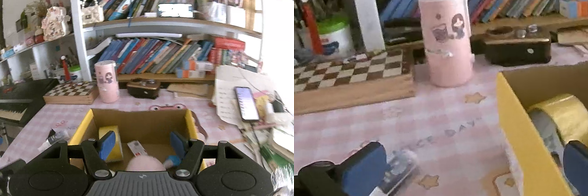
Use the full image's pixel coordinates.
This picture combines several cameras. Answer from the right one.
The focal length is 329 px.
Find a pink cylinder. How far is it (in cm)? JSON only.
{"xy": [446, 38], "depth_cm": 56.1}
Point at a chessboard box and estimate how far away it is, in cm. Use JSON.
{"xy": [342, 78], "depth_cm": 56.8}
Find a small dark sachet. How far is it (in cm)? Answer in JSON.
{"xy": [398, 175], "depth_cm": 35.6}
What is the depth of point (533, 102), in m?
0.391
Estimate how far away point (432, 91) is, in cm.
58.5
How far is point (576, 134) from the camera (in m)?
0.323
